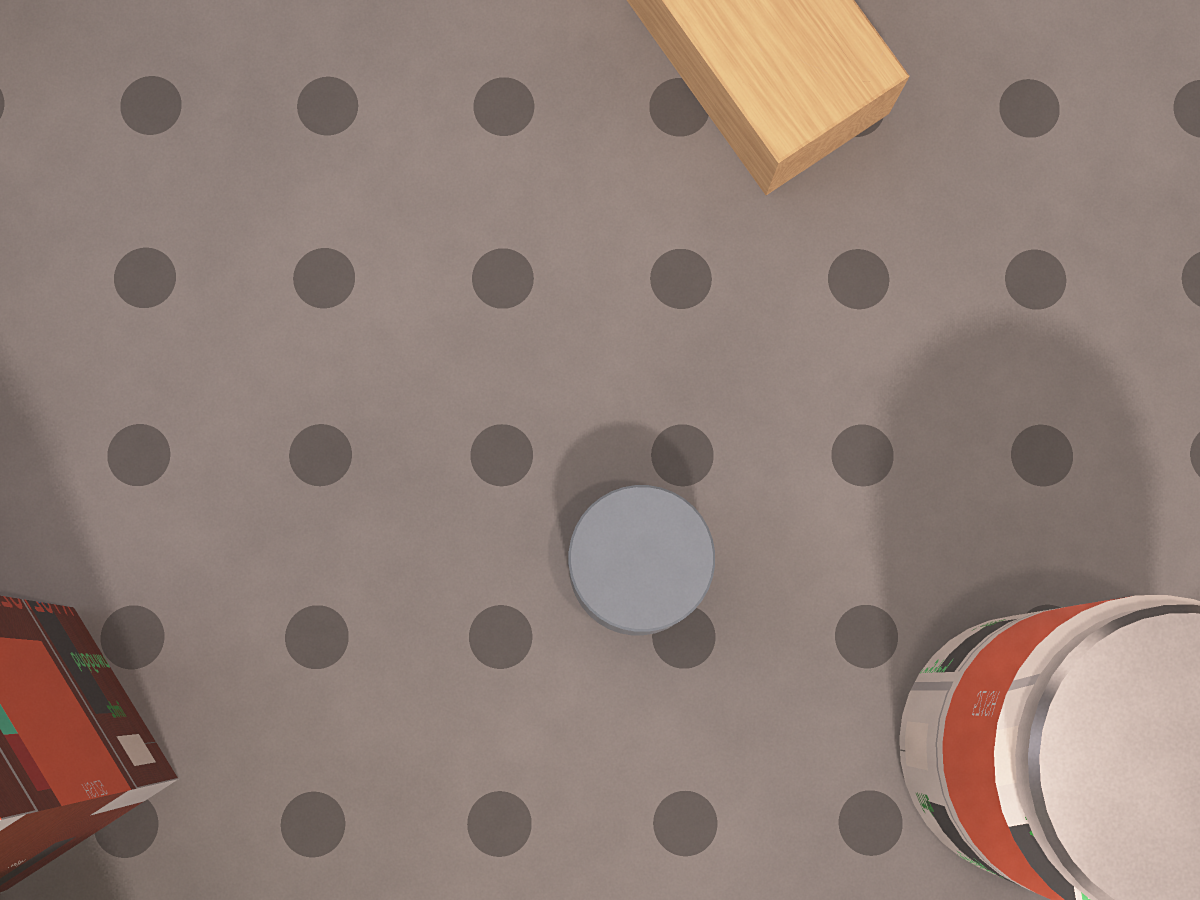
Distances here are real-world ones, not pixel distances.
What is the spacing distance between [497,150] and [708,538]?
144 millimetres

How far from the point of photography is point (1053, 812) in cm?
37.6

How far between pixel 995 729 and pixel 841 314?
174mm

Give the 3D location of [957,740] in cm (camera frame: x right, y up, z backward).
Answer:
(9.0, -7.3, -43.6)

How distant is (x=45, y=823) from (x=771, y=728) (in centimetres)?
21.2

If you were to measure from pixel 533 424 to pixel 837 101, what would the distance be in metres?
0.13

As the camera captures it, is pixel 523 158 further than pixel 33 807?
Yes

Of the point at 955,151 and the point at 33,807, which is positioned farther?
the point at 955,151

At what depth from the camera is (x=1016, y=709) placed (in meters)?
0.40

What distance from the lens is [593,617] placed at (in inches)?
20.14

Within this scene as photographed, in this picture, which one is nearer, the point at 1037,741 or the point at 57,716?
the point at 1037,741

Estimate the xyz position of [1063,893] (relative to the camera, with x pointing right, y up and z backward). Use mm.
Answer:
(105, -100, -393)

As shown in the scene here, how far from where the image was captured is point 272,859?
0.51m

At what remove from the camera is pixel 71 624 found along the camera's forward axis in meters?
0.51

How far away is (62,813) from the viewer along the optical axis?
16.21 inches

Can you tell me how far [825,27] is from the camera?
512 mm

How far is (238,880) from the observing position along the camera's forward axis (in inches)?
20.11
